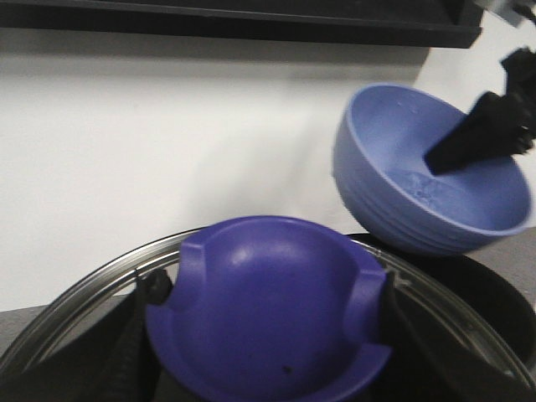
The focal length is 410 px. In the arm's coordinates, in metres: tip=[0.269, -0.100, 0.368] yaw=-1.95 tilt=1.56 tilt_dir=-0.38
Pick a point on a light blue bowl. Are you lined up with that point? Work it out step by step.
Light blue bowl: at (497, 211)
Where the gripper would land, going straight down: (267, 301)
Gap right in the picture ≈ 0.179 m
Gap up in the picture ≈ 0.189 m
Picture right, in the arm's axes = (cos(yaw), sin(yaw)) = (cos(-1.95), sin(-1.95)) = (-0.370, -0.929)
Picture up, in the arm's axes = (-sin(yaw), cos(yaw)) = (0.929, -0.370)
Move = gap right * picture right + gap up * picture up = 0.179 * (-0.370, -0.929) + 0.189 * (0.929, -0.370) = (0.109, -0.236) m
Target = tip + move = (0.269, -0.100) + (0.109, -0.236) = (0.378, -0.336) m
Length of the move = sqrt(0.109^2 + (-0.236)^2) = 0.260 m
Lined up (within 0.02 m)? 0.260 >= 0.02, so no
